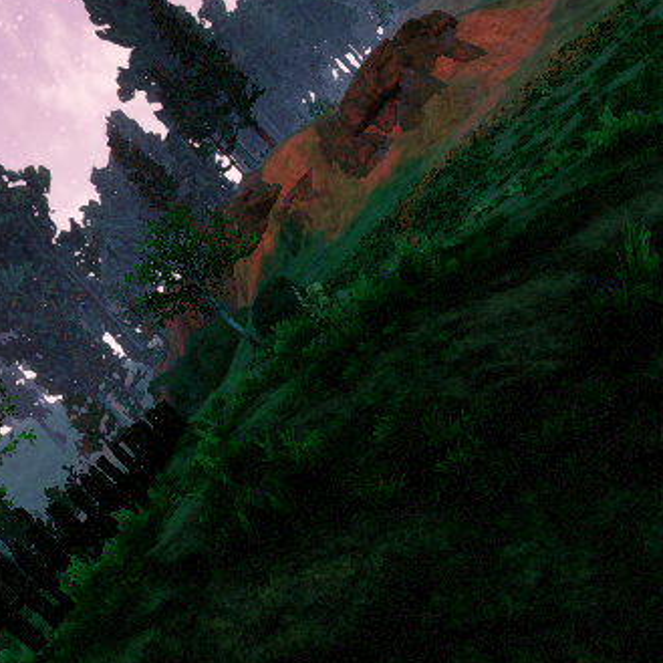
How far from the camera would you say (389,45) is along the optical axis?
48.4 m

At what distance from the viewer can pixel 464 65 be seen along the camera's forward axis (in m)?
46.0

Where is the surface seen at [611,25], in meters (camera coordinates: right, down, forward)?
(12.05, -13.34, 32.06)

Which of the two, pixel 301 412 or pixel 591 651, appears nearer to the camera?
pixel 591 651

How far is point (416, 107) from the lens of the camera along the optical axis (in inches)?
1807

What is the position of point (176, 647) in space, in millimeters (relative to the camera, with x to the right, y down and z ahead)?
(-858, 1745, 3315)

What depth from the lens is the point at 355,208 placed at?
4693cm

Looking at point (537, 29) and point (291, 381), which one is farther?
point (537, 29)

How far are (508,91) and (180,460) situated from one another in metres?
32.7

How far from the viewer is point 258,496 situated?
3.89 m

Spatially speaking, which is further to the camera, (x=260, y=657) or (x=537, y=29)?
(x=537, y=29)

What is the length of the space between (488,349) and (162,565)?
2.71m

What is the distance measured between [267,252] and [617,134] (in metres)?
47.8

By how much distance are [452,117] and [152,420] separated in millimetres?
34129

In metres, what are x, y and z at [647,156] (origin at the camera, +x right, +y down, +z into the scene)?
(3.05, -1.68, 7.06)

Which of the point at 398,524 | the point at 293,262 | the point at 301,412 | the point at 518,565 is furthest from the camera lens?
the point at 293,262

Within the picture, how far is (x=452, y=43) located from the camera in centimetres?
4686

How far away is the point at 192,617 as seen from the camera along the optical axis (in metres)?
3.45

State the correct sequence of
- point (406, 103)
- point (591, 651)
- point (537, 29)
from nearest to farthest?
point (591, 651) < point (537, 29) < point (406, 103)

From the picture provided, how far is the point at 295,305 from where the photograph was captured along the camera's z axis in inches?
1586

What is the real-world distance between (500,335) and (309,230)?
46.5 m

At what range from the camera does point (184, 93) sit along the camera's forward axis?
68.1m

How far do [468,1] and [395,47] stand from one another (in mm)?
43298
